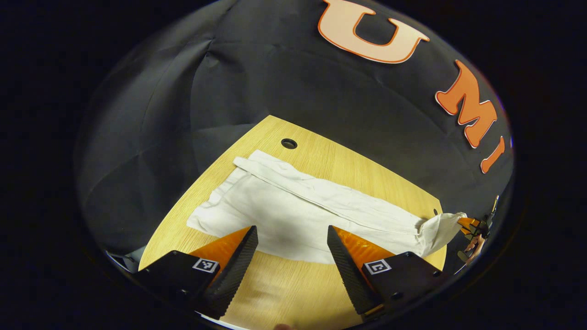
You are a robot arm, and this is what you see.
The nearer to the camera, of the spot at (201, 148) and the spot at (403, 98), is the spot at (403, 98).
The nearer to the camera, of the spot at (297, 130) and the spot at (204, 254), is the spot at (204, 254).
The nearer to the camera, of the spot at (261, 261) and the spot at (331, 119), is the spot at (261, 261).
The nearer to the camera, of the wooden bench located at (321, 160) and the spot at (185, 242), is the spot at (185, 242).
